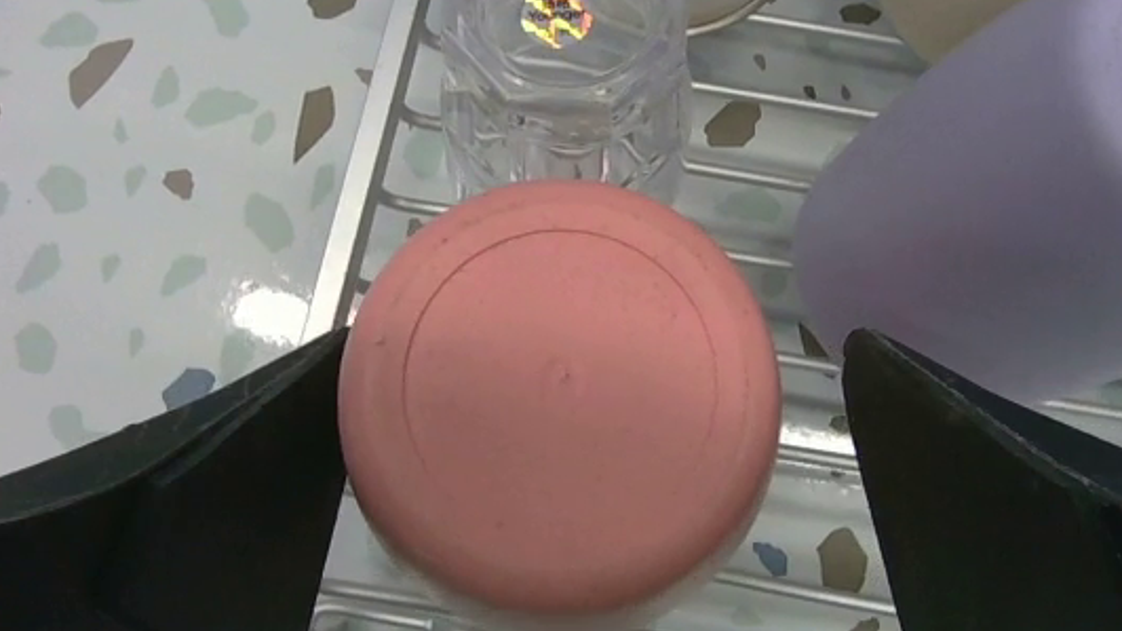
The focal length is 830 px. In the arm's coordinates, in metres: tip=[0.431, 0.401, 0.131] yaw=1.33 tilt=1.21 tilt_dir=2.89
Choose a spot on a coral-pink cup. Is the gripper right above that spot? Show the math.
Coral-pink cup: at (562, 385)
Going straight down, the gripper lands at: (601, 350)
Error right in the picture ~ -0.005 m
Error up in the picture ~ -0.015 m
Picture right, in the arm's axes = (cos(yaw), sin(yaw)) = (cos(1.33), sin(1.33)) = (0.238, 0.971)
Picture up, in the arm's axes = (-sin(yaw), cos(yaw)) = (-0.971, 0.238)
Move = error right * picture right + error up * picture up = -0.005 * (0.238, 0.971) + (-0.015) * (-0.971, 0.238) = (0.013, -0.008) m
Target = tip + move = (0.431, 0.401) + (0.013, -0.008) = (0.444, 0.393) m
Length of the move = sqrt(0.013**2 + (-0.008)**2) = 0.015 m
Lined up (within 0.02 m)? 0.015 < 0.02, so yes
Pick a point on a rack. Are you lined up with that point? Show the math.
Rack: at (791, 629)
Going straight down, the gripper lands at: (601, 350)
Error right in the picture ~ 0.055 m
Error up in the picture ~ -0.056 m
Picture right, in the arm's axes = (cos(yaw), sin(yaw)) = (cos(1.33), sin(1.33)) = (0.238, 0.971)
Picture up, in the arm's axes = (-sin(yaw), cos(yaw)) = (-0.971, 0.238)
Move = error right * picture right + error up * picture up = 0.055 * (0.238, 0.971) + (-0.056) * (-0.971, 0.238) = (0.067, 0.040) m
Target = tip + move = (0.431, 0.401) + (0.067, 0.040) = (0.498, 0.441) m
Length of the move = sqrt(0.067**2 + 0.040**2) = 0.078 m
Lined up (within 0.02 m)? 0.078 >= 0.02, so no
